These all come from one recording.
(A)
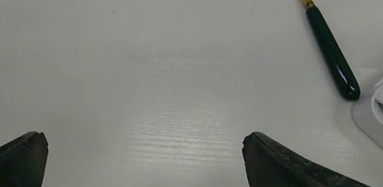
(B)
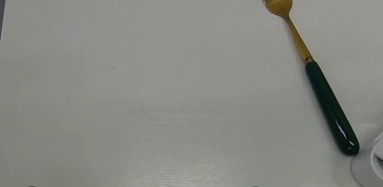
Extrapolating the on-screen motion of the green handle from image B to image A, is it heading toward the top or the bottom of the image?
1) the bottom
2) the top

2

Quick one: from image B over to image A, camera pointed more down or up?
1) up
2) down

2

